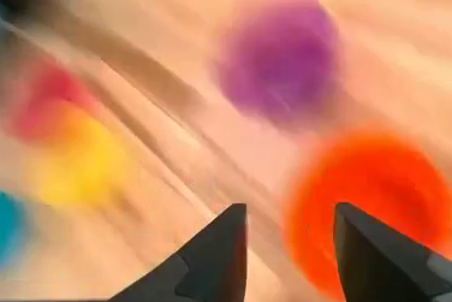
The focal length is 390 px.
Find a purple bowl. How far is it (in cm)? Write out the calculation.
Location: (280, 55)
Opposite edges: (242, 108), (330, 20)
Size in pixels = sqrt((330 - 242)^2 + (108 - 20)^2) = 124 px
Actual size ≈ 12.5 cm
Depth = focal length * actual size / size in pixels = 390 * 12.5 / 124 = 39.3 cm
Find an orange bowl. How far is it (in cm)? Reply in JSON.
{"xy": [378, 206], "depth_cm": 31.2}
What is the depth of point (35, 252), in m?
0.507
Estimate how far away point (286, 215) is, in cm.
35.0
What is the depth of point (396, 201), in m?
0.307
